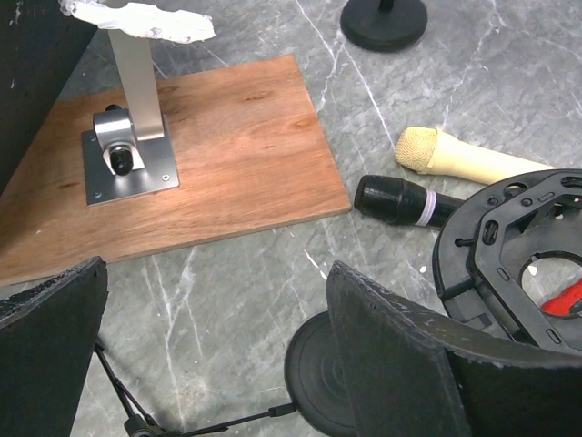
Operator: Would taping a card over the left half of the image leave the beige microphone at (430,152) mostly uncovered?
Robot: yes
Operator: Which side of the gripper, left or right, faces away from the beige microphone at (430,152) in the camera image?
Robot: left
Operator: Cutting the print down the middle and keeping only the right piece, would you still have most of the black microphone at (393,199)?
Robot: yes
